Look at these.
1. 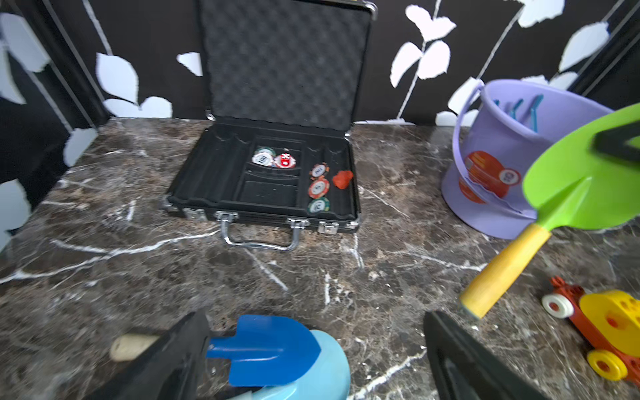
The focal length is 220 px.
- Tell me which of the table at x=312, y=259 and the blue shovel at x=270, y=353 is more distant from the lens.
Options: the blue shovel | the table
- the table
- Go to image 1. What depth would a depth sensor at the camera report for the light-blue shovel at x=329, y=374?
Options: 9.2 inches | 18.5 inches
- 9.2 inches
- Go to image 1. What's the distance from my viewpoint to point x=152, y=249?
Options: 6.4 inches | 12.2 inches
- 12.2 inches
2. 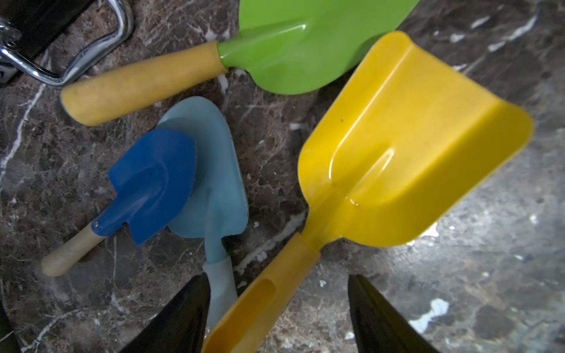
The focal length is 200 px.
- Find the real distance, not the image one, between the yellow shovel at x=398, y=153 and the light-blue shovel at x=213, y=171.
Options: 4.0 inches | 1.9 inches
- 4.0 inches
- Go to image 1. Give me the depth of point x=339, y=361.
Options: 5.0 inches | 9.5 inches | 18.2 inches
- 9.5 inches
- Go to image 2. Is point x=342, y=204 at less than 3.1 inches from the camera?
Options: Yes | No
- No
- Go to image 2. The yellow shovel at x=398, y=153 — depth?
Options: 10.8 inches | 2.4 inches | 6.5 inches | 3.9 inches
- 3.9 inches
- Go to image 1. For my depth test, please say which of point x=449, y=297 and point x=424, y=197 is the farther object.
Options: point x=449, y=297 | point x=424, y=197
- point x=424, y=197
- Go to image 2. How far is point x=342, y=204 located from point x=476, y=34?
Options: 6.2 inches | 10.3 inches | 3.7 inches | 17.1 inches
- 3.7 inches
